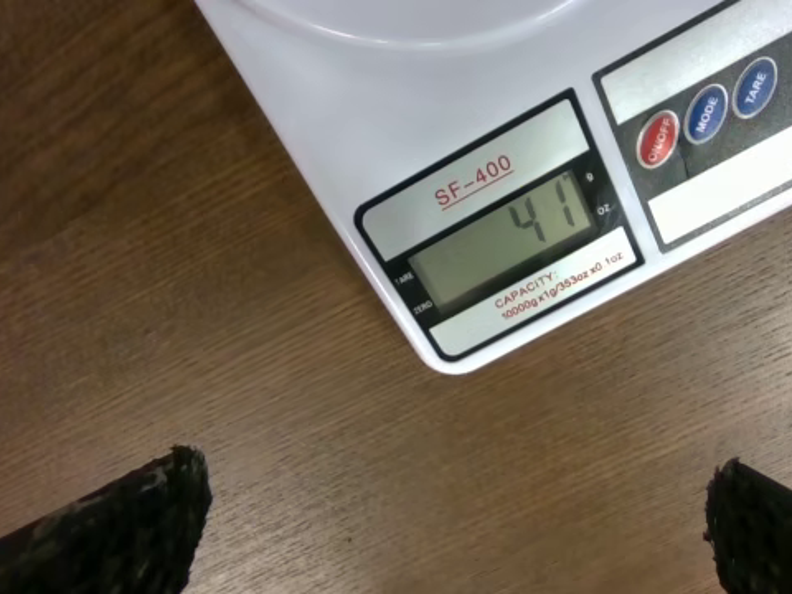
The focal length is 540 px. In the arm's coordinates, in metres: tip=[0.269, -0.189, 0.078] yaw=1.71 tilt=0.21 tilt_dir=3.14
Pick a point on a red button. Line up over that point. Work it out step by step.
Red button: at (659, 134)
Where the gripper would land: (457, 351)
Offset right in the picture ≈ 0.055 m
Offset up in the picture ≈ 0.065 m
Picture right, in the arm's axes = (cos(yaw), sin(yaw)) = (cos(1.71), sin(1.71)) = (-0.139, 0.990)
Picture up, in the arm's axes = (-sin(yaw), cos(yaw)) = (-0.990, -0.139)
Move = offset right * picture right + offset up * picture up = 0.055 * (-0.139, 0.990) + 0.065 * (-0.990, -0.139) = (-0.072, 0.045) m
Target = tip + move = (0.269, -0.189) + (-0.072, 0.045) = (0.197, -0.144) m
Length of the move = sqrt((-0.072)^2 + 0.045^2) = 0.085 m
Already lined up (within 0.02 m)? 0.085 >= 0.02, so no
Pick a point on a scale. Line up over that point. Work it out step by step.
Scale: at (538, 142)
Where the gripper would land: (457, 351)
Offset right in the picture ≈ 0.021 m
Offset up in the picture ≈ 0.062 m
Picture right, in the arm's axes = (cos(yaw), sin(yaw)) = (cos(1.71), sin(1.71)) = (-0.139, 0.990)
Picture up, in the arm's axes = (-sin(yaw), cos(yaw)) = (-0.990, -0.139)
Move = offset right * picture right + offset up * picture up = 0.021 * (-0.139, 0.990) + 0.062 * (-0.990, -0.139) = (-0.064, 0.012) m
Target = tip + move = (0.269, -0.189) + (-0.064, 0.012) = (0.205, -0.177) m
Length of the move = sqrt((-0.064)^2 + 0.012^2) = 0.065 m
Already lined up (within 0.02 m)? 0.065 >= 0.02, so no
